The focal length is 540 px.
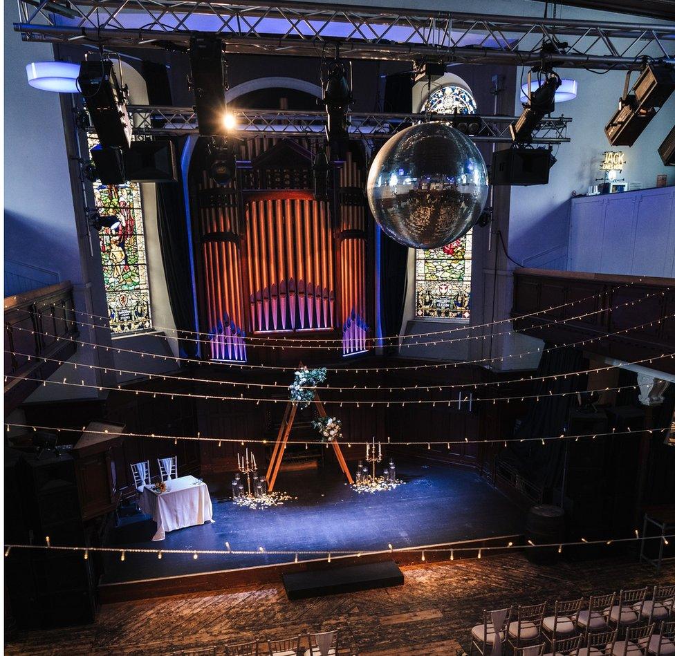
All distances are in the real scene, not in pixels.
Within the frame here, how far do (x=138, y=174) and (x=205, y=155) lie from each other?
174 inches

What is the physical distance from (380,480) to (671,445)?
4.77 m

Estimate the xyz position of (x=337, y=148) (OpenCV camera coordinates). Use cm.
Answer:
(0, -213, 634)

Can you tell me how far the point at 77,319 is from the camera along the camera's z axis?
27.7 ft

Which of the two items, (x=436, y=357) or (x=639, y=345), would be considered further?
(x=436, y=357)

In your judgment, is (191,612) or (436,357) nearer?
(191,612)

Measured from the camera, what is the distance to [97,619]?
683cm

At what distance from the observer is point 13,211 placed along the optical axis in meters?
7.96

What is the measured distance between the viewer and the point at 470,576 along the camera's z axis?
24.7ft

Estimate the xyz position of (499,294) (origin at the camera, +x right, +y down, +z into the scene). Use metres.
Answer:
(2.98, -0.61, 9.84)

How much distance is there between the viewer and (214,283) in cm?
997

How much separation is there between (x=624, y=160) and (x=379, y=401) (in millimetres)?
6265

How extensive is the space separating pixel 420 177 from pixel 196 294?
28.5 feet

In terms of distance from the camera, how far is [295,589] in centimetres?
706

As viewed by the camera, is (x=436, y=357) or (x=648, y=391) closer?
(x=648, y=391)

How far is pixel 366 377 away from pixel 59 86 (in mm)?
7185

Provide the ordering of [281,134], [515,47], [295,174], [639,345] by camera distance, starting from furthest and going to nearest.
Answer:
[295,174] > [281,134] > [639,345] > [515,47]

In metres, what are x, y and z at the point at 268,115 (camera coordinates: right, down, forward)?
(-1.04, -3.22, 8.11)

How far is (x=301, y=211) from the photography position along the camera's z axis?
32.8ft

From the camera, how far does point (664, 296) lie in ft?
21.1

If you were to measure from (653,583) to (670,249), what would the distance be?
4611 millimetres

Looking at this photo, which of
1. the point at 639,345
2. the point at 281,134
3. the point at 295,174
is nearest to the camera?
the point at 639,345

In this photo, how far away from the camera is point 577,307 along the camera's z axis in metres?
8.01
